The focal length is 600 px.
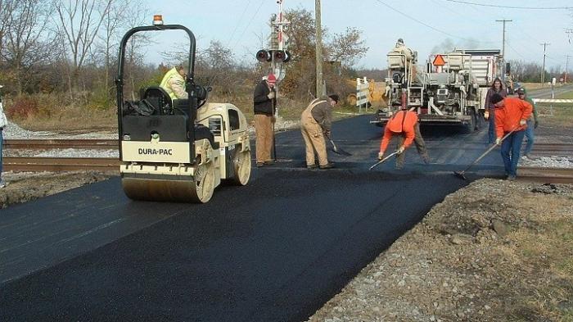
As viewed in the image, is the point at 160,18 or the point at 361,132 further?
the point at 361,132

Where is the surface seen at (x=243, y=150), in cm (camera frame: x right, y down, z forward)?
(-66, -16, 917)

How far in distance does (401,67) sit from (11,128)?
49.6 feet

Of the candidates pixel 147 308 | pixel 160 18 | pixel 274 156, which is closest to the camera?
pixel 147 308

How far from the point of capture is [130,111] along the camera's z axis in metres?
7.65

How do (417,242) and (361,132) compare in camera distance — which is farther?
(361,132)

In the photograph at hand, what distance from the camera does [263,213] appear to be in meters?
7.41

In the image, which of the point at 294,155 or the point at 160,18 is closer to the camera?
the point at 160,18

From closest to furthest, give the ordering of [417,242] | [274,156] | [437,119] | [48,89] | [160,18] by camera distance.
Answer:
1. [417,242]
2. [160,18]
3. [274,156]
4. [437,119]
5. [48,89]

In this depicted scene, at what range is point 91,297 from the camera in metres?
4.64

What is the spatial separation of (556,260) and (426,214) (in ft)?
6.60

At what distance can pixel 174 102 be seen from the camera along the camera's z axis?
788 cm

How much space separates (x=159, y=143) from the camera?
7.42 metres

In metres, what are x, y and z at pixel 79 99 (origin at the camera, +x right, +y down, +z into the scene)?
(-11.04, -3.28, 31.94)

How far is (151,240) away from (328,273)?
206 centimetres

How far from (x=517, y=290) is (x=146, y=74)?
34.8 meters

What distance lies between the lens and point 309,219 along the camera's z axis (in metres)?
7.04

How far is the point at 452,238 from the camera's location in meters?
6.16

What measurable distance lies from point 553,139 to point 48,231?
13.6 metres

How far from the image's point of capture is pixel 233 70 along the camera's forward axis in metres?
35.1

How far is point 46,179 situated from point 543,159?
9618 mm

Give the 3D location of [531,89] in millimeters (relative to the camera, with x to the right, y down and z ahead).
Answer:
(31139, -9045, 75938)

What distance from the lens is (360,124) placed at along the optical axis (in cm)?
2247
